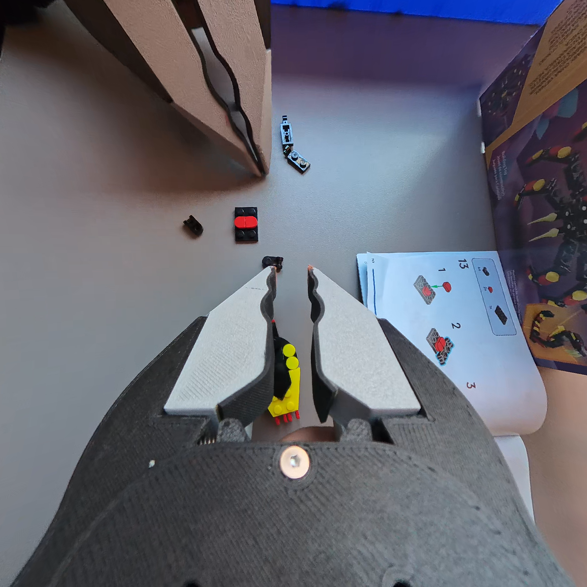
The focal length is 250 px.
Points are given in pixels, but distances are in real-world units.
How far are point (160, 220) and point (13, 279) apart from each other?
106 millimetres

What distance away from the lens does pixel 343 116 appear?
188mm

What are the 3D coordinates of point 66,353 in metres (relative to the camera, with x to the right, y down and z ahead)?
(-0.152, 0.040, 0.165)

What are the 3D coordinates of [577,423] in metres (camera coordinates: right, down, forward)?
(0.193, 0.088, 0.167)

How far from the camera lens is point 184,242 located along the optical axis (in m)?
0.175

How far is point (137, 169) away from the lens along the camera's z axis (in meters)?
0.180

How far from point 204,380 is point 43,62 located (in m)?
0.283

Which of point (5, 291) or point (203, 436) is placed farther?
point (5, 291)

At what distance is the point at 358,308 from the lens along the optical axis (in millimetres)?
101

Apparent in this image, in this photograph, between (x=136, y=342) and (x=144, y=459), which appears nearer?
(x=144, y=459)

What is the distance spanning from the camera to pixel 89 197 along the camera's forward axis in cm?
17.7

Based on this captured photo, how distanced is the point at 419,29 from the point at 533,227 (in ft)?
0.598

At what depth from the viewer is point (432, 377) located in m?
0.072

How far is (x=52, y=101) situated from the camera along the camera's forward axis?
184 millimetres

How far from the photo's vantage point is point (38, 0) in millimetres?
185

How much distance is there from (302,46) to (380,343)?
238 millimetres

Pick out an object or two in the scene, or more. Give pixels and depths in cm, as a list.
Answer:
- open instruction booklet (444, 317): 15.9 cm
- purple set box (546, 222): 14.2 cm

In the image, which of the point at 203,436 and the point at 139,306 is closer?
the point at 203,436
